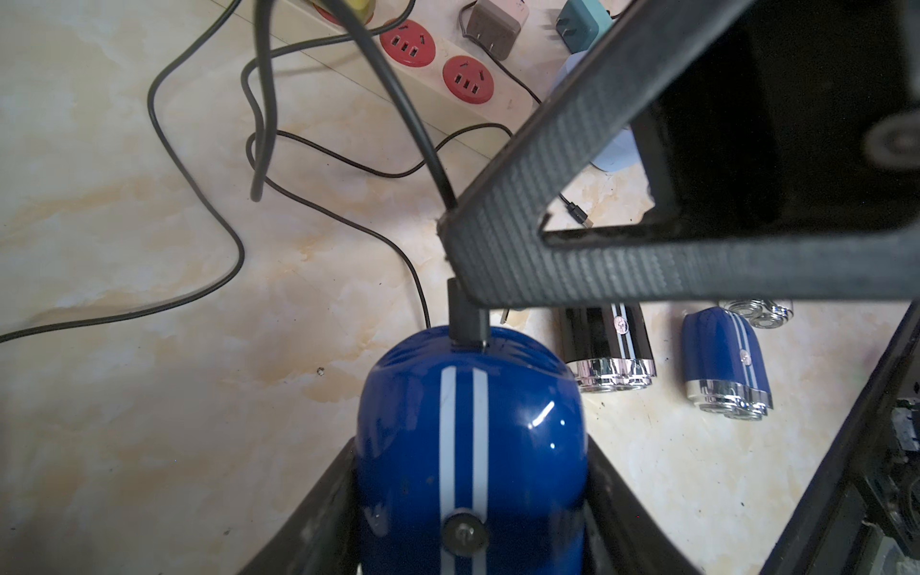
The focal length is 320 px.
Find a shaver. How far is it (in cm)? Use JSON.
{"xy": [470, 438], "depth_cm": 6.4}
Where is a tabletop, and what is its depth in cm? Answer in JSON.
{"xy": [149, 398], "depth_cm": 13.6}
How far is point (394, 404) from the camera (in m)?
0.068
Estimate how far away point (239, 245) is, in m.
0.166
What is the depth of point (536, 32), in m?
0.319
